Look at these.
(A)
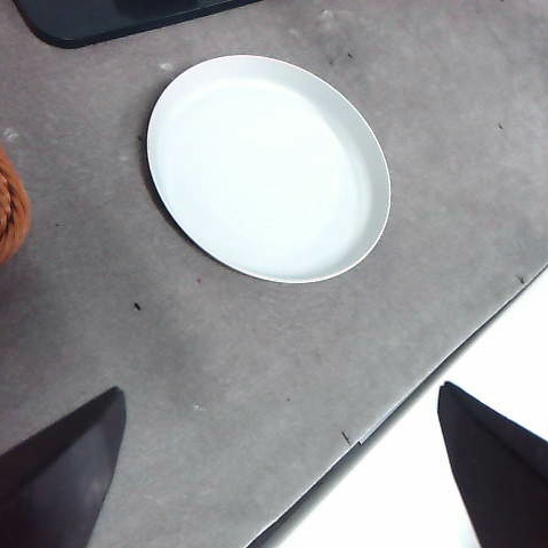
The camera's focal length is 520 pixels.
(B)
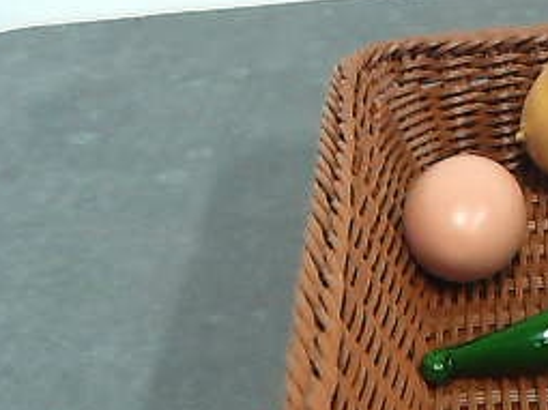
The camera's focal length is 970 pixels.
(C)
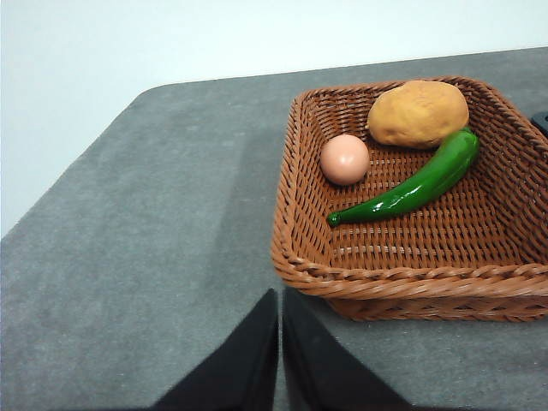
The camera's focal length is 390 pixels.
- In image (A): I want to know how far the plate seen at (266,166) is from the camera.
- 39.2 centimeters
